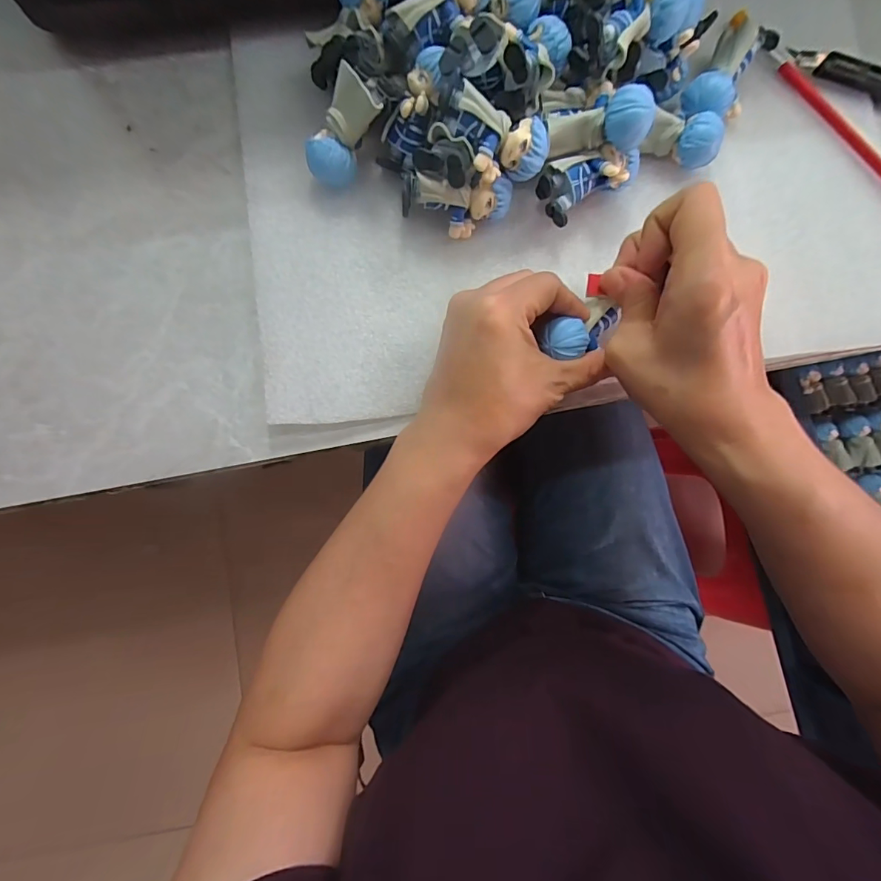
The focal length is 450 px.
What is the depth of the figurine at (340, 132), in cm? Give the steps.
Opposite edges: (364, 82), (320, 184)
True size ~ 6.1 cm
Size in the image = sqrt((364 - 320)**2 + (184 - 82)**2) = 111 px
Distance from the camera = focal length * true size / size in the image = 450 * 6.1 / 111 = 24.7 cm
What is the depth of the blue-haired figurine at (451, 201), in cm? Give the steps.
Opposite edges: (402, 203), (509, 206)
True size ~ 6.1 cm
Size in the image = sqrt((509 - 402)**2 + (206 - 203)**2) = 107 px
Distance from the camera = focal length * true size / size in the image = 450 * 6.1 / 107 = 25.7 cm
